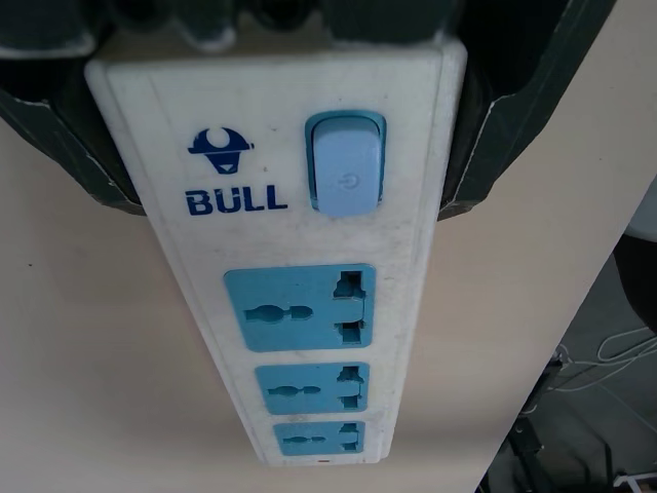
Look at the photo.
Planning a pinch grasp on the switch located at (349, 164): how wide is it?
1.1 centimetres
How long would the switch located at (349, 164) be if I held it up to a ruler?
1.7 centimetres
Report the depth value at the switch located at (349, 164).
6.5 centimetres
